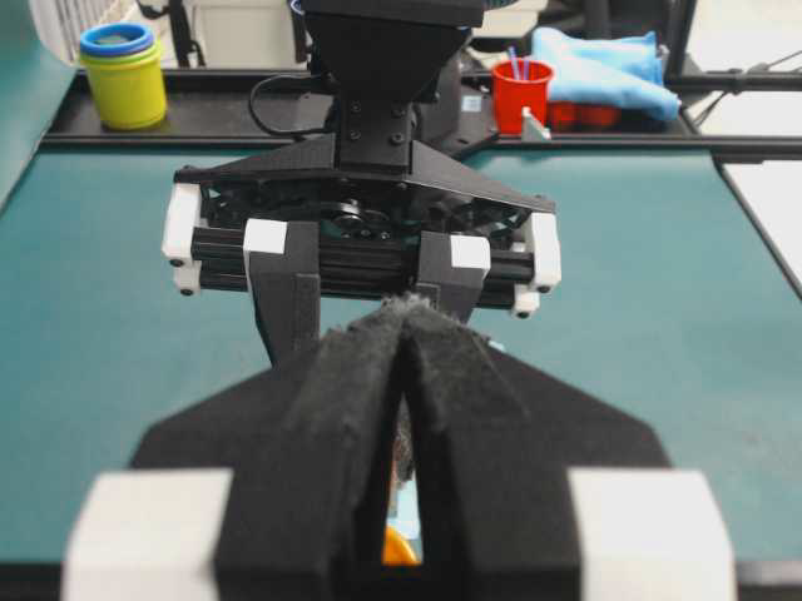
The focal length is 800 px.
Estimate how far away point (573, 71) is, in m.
0.828
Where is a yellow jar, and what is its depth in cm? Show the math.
Position in the image: (120, 69)
Edge pixels: (88, 81), (160, 72)
Apparent span = √((160 - 88)² + (81 - 72)²) = 73 px
Actual span ≈ 6.8 cm
Distance from the camera = focal length × actual span / apparent span = 800 × 6.8 / 73 = 74.5 cm
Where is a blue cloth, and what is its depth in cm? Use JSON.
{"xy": [602, 56], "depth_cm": 87.7}
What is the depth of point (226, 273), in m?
0.261
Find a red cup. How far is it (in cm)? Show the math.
Position in the image: (520, 94)
Edge pixels: (493, 97), (546, 97)
Apparent span = 546 - 493 = 53 px
Actual span ≈ 5.3 cm
Distance from the camera = focal length × actual span / apparent span = 800 × 5.3 / 53 = 80.0 cm
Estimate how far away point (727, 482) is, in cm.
45.9
